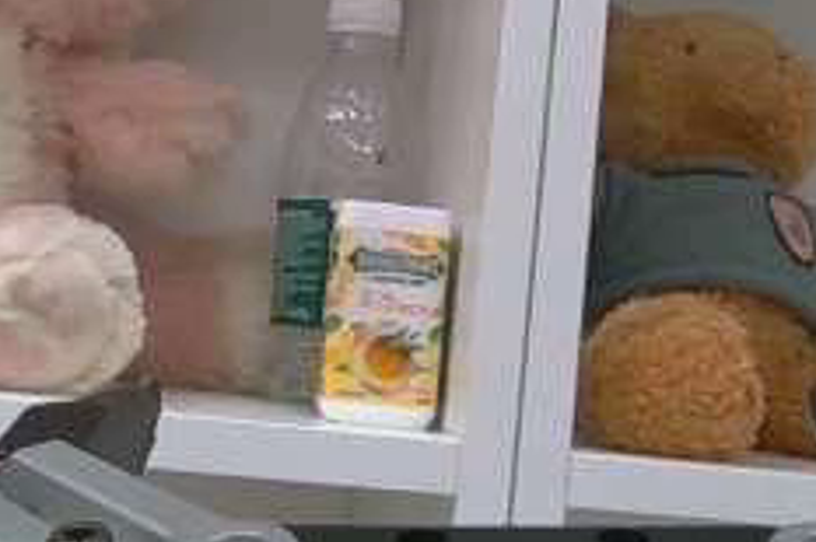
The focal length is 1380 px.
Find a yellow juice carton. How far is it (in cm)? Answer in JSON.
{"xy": [386, 250], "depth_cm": 49.4}
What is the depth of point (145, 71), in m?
0.58
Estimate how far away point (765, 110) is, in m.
0.63
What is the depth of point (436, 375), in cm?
48.9
